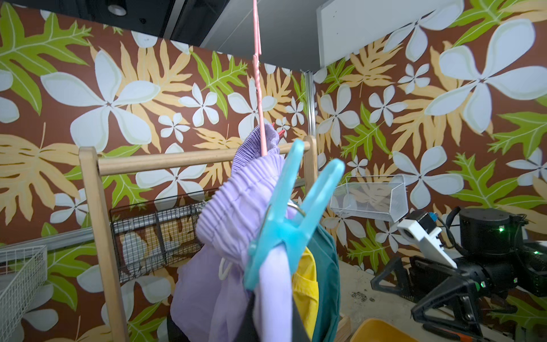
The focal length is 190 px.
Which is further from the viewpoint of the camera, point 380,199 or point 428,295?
point 380,199

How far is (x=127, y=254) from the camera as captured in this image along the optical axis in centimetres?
59.8

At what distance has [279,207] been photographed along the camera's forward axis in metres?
0.086

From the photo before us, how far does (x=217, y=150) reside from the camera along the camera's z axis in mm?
433

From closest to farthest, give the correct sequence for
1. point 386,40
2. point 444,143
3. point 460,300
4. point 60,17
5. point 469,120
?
point 460,300 → point 60,17 → point 469,120 → point 444,143 → point 386,40

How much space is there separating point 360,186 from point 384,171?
130 millimetres

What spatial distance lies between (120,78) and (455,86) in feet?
3.394

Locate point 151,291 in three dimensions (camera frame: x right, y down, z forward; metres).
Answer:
(-0.406, 0.386, 0.646)

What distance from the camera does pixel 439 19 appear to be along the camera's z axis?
619 millimetres

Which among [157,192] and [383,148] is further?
[383,148]

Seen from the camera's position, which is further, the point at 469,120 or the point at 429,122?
the point at 429,122

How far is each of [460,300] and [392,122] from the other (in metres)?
0.651

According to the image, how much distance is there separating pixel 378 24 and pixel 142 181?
1.036m

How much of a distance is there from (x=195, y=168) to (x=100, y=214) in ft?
1.348

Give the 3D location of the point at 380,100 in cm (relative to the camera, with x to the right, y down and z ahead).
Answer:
(44.7, -26.6, 79.1)

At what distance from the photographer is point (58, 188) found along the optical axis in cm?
50.4

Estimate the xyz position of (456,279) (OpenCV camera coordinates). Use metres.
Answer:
(0.258, 0.144, 0.268)

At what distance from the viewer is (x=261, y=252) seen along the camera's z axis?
0.258 ft

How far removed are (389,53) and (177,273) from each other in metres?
1.110

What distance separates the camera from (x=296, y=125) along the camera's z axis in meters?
1.033

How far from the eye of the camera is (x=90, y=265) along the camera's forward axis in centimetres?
54.8

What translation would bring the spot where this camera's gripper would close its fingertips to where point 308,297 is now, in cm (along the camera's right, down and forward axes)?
(5.9, 15.0, 22.4)

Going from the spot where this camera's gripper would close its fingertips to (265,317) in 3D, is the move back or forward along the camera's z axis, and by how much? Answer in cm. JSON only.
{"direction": "back", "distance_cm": 3.2}

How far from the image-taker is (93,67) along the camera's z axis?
1.753ft

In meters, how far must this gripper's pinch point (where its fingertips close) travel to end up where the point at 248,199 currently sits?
0.038

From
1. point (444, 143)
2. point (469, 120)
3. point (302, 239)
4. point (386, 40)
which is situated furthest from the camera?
point (386, 40)

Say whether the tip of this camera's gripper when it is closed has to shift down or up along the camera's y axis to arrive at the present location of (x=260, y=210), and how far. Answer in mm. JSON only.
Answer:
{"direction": "up", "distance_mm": 31}
